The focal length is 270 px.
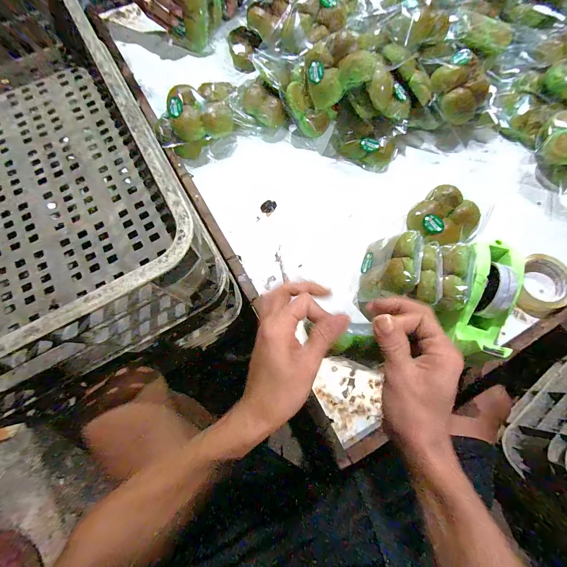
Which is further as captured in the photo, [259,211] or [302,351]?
[259,211]

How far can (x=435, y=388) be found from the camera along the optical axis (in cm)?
21.9

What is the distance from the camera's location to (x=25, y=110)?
1.565ft

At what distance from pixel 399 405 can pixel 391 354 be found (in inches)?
1.61

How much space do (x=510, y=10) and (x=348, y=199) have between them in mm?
564

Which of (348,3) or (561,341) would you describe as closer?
(348,3)

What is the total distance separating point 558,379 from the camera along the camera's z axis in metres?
0.577

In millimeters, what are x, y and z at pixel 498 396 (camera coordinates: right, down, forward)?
(381, 200, 481)

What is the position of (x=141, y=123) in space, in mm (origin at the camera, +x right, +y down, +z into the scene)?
(-150, -169, 288)

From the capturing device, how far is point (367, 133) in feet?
1.802

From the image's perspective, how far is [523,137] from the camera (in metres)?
0.587

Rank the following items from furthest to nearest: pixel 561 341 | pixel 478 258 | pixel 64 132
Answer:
pixel 561 341 → pixel 64 132 → pixel 478 258

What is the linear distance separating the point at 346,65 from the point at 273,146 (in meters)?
0.193

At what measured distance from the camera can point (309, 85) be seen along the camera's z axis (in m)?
0.509

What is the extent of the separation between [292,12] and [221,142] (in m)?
0.298

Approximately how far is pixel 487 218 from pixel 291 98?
1.482ft

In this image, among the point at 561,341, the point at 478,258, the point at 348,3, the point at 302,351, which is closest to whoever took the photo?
the point at 302,351

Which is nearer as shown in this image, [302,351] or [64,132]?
[302,351]

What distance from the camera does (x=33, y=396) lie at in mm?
339

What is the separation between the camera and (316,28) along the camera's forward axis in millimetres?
547

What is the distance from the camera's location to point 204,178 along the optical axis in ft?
1.847

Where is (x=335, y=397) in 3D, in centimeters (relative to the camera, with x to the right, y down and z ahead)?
(8.6, 18.7, 44.8)

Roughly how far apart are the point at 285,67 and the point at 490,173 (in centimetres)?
47.6
